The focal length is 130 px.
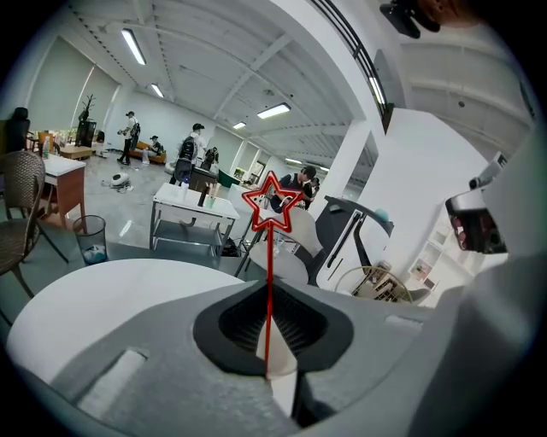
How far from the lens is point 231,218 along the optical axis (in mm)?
1147

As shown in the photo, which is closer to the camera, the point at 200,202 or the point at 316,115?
the point at 200,202

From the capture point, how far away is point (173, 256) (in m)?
0.978

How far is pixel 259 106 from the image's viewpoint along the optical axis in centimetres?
282.3

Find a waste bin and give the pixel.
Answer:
(90,237)

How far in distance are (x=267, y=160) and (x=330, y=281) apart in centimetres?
462.6

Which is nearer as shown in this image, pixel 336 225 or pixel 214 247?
pixel 336 225

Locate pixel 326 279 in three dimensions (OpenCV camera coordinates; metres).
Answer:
(0.525, 0.594, 1.084)

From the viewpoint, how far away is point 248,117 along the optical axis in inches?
147.03

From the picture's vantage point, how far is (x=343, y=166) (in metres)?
1.616

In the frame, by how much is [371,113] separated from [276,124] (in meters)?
2.901

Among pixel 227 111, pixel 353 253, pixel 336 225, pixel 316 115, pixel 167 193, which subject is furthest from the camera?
pixel 227 111

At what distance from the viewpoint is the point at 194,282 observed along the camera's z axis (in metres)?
0.234

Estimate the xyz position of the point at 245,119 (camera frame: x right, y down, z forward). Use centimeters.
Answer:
(-90.0, -350.6, 394.9)

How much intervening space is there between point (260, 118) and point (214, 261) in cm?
428.7

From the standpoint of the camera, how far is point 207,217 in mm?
1024

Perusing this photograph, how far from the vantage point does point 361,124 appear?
1.433 m

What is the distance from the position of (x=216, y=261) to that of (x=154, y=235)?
2.031 ft
